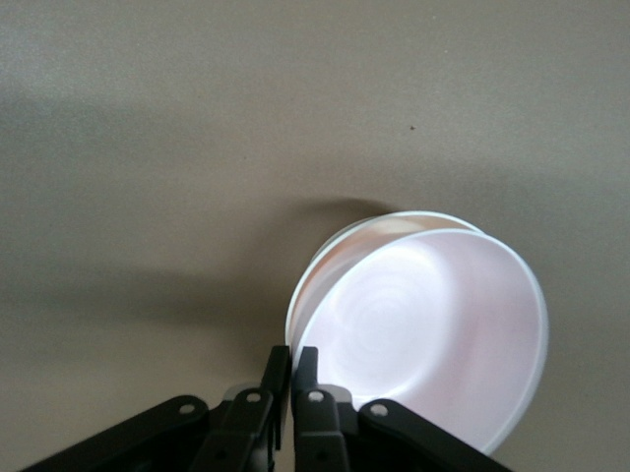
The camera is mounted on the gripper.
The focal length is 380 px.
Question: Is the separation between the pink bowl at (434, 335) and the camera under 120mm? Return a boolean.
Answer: false

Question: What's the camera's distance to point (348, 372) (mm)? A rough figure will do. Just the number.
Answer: 197

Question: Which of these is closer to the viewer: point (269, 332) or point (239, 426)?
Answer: point (239, 426)

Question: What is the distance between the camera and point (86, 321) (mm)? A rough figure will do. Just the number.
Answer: 206

